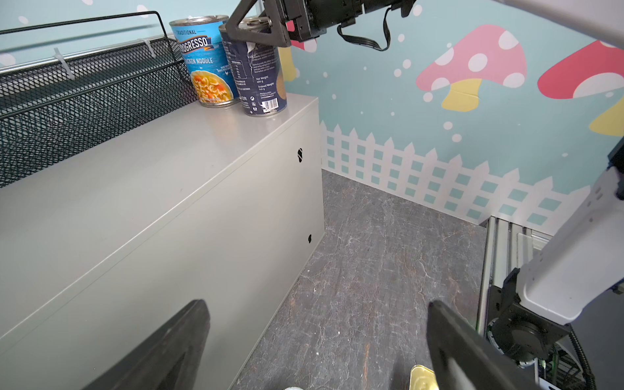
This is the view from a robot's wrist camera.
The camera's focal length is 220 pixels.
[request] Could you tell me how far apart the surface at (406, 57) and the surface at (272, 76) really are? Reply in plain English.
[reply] The actual distance between the surface at (406, 57) and the surface at (272, 76) is close to 37.6 centimetres.
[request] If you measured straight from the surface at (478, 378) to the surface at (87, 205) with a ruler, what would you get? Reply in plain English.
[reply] The surface at (478, 378) and the surface at (87, 205) sit about 30.8 centimetres from each other.
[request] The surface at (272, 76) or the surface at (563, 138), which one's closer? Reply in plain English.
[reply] Of the surface at (563, 138) and the surface at (272, 76), the shallower in depth is the surface at (272, 76).
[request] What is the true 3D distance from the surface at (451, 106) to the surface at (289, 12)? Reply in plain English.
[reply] The real-world distance between the surface at (451, 106) and the surface at (289, 12) is approximately 46.1 centimetres.
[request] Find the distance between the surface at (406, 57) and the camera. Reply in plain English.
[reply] The scene depth at the surface at (406, 57) is 50.9 centimetres.
